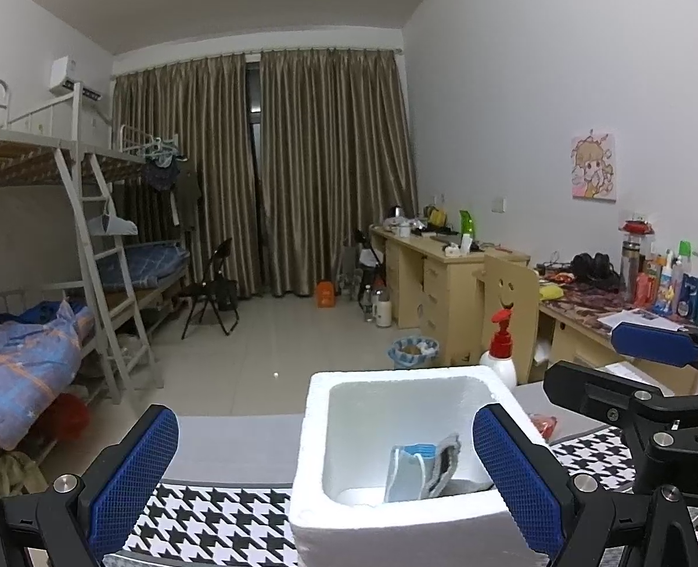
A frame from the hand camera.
[INFO] camera-to-point at <442, 181> distance (m): 3.14
[INFO] camera depth of the point at <397, 1> (m): 2.79
[INFO] lens-to-point at <486, 144> distance (m): 2.29
[INFO] depth reading for the point at <336, 14> (m): 3.08
[INFO] the point at <154, 333> distance to camera (m): 2.79
[INFO] camera-to-point at <565, 143> distance (m): 1.49
[INFO] the point at <190, 391> depth (m): 1.91
[INFO] measured distance the point at <397, 1> to the point at <565, 143> (m): 2.58
